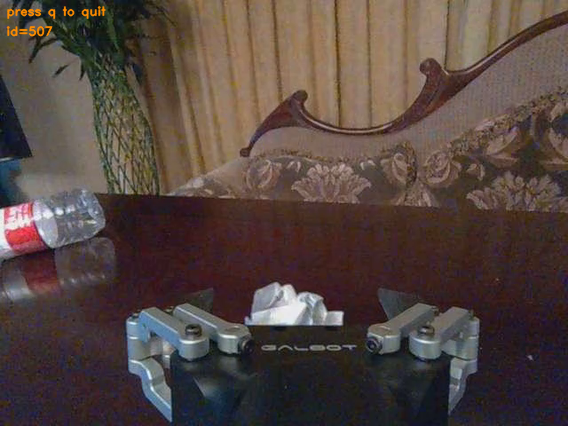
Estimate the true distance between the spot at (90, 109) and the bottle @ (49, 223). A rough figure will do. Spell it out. Two hundred fifty-seven centimetres.
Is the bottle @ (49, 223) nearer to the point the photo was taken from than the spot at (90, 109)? Yes.
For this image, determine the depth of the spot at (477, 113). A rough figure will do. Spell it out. One hundred thirty centimetres.
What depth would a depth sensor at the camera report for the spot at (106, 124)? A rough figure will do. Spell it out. One hundred ninety-one centimetres.
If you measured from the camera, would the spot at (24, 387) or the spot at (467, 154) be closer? The spot at (24, 387).
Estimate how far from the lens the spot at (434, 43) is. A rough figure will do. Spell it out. One hundred seventy-five centimetres.
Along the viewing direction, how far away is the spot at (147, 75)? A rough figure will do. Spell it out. Two hundred forty-five centimetres.
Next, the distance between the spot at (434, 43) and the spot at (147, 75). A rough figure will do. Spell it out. One hundred eighty-seven centimetres.
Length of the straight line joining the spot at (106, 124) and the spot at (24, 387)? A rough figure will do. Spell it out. One hundred ninety-five centimetres.
